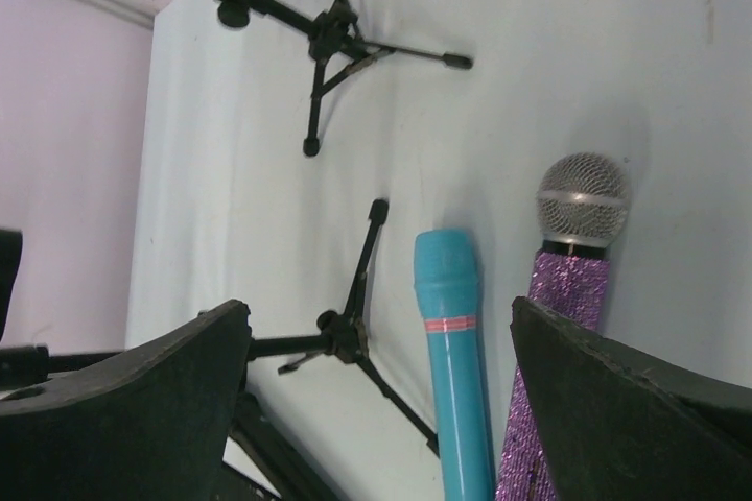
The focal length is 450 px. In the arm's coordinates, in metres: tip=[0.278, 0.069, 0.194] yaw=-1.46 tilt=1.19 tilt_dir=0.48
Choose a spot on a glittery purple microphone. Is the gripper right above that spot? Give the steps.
Glittery purple microphone: pixel (582, 192)
Going straight down, the gripper lands at: (577, 313)
Gap right in the picture ≈ 0.024 m
Gap up in the picture ≈ 0.063 m
Picture right, in the arm's axes = (cos(yaw), sin(yaw)) = (cos(-1.46), sin(-1.46)) = (0.111, -0.994)
Picture up, in the arm's axes = (-sin(yaw), cos(yaw)) = (0.994, 0.111)
Move = gap right × picture right + gap up × picture up = 0.024 × (0.111, -0.994) + 0.063 × (0.994, 0.111) = (0.065, -0.017) m
New position = tip + move = (0.278, 0.069) + (0.065, -0.017) = (0.343, 0.052) m
Distance to move = √(0.065² + (-0.017)²) = 0.067 m
Lined up (within 0.02 m)? 0.067 ≥ 0.02, so no
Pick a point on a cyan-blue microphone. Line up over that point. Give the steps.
Cyan-blue microphone: pixel (447, 279)
Going straight down, the gripper lands at: (577, 313)
Gap right in the picture ≈ -0.071 m
Gap up in the picture ≈ 0.024 m
Picture right, in the arm's axes = (cos(yaw), sin(yaw)) = (cos(-1.46), sin(-1.46)) = (0.111, -0.994)
Picture up, in the arm's axes = (-sin(yaw), cos(yaw)) = (0.994, 0.111)
Move = gap right × picture right + gap up × picture up = -0.071 × (0.111, -0.994) + 0.024 × (0.994, 0.111) = (0.016, 0.073) m
New position = tip + move = (0.278, 0.069) + (0.016, 0.073) = (0.294, 0.142) m
Distance to move = √(0.016² + 0.073²) = 0.075 m
Already lined up (within 0.02 m)? 0.075 ≥ 0.02, so no
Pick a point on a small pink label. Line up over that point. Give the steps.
Small pink label: pixel (456, 324)
Going straight down, the gripper lands at: (577, 313)
Gap right in the picture ≈ -0.069 m
Gap up in the picture ≈ -0.005 m
Picture right, in the arm's axes = (cos(yaw), sin(yaw)) = (cos(-1.46), sin(-1.46)) = (0.111, -0.994)
Picture up, in the arm's axes = (-sin(yaw), cos(yaw)) = (0.994, 0.111)
Move = gap right × picture right + gap up × picture up = -0.069 × (0.111, -0.994) + (-0.005) × (0.994, 0.111) = (-0.013, 0.068) m
New position = tip + move = (0.278, 0.069) + (-0.013, 0.068) = (0.265, 0.137) m
Distance to move = √((-0.013)² + 0.068²) = 0.069 m
Already lined up (within 0.02 m)? 0.069 ≥ 0.02, so no
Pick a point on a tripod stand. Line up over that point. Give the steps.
Tripod stand: pixel (333, 31)
Going straight down, the gripper lands at: (577, 313)
Gap right in the picture ≈ -0.151 m
Gap up in the picture ≈ 0.230 m
Picture right, in the arm's axes = (cos(yaw), sin(yaw)) = (cos(-1.46), sin(-1.46)) = (0.111, -0.994)
Picture up, in the arm's axes = (-sin(yaw), cos(yaw)) = (0.994, 0.111)
Move = gap right × picture right + gap up × picture up = -0.151 × (0.111, -0.994) + 0.230 × (0.994, 0.111) = (0.212, 0.176) m
New position = tip + move = (0.278, 0.069) + (0.212, 0.176) = (0.490, 0.245) m
Distance to move = √(0.212² + 0.176²) = 0.276 m
Already lined up (within 0.02 m)? 0.276 ≥ 0.02, so no
